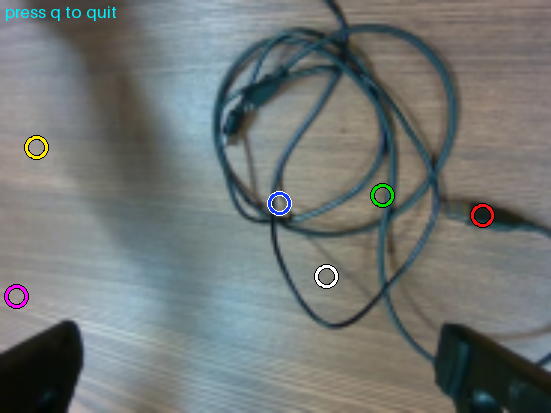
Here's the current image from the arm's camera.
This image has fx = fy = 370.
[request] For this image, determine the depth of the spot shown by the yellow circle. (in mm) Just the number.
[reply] 326
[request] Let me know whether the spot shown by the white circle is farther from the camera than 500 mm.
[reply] no
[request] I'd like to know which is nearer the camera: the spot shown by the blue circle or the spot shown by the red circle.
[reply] spot shown by the red circle
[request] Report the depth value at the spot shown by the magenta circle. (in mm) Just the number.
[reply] 390
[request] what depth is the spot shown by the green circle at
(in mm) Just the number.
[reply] 252
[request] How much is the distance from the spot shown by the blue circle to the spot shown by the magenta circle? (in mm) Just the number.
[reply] 320
